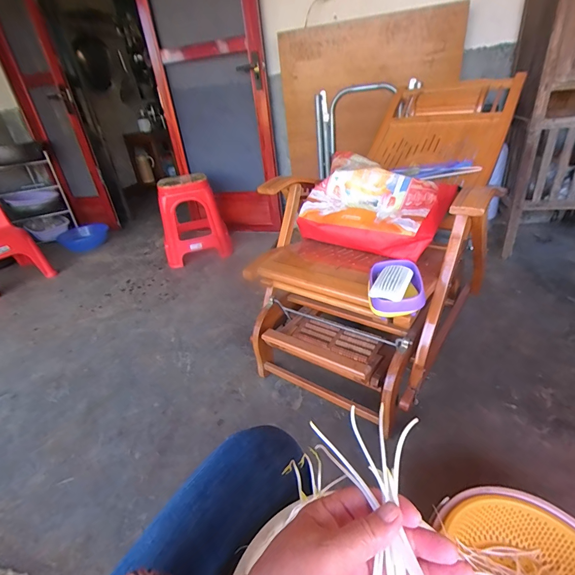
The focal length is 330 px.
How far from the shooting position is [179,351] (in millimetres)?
1333

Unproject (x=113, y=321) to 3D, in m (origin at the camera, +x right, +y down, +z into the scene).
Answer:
(-0.887, 0.172, 1.693)

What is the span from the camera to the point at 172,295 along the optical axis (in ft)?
5.98

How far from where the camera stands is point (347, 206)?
3.452 feet

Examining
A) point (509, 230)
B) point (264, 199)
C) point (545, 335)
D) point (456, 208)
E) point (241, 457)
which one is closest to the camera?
point (241, 457)

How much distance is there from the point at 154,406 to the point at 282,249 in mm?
684

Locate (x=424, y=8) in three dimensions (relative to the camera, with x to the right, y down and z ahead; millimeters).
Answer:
(599, -1217, 1452)

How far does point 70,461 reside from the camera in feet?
3.42

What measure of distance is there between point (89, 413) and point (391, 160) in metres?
1.51

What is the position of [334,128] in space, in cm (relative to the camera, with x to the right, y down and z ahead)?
(25.7, -87.5, 182.3)

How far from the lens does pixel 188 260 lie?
2056 mm

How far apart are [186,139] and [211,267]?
0.87 meters

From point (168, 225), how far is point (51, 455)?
1.27 meters

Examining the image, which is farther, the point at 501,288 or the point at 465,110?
the point at 501,288

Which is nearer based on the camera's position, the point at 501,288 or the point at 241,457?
the point at 241,457

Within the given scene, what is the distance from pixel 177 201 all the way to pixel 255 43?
89.7 cm

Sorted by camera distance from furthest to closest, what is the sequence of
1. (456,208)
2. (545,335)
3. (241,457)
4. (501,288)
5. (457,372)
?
(501,288) > (545,335) > (457,372) > (456,208) > (241,457)

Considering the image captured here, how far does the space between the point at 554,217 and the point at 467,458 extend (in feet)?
5.81

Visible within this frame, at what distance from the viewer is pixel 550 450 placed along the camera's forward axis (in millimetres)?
835

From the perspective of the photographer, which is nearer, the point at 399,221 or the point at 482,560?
the point at 482,560

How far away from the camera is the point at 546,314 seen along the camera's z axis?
1270 mm

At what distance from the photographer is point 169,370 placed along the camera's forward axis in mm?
1251

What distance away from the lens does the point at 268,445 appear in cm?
42.5
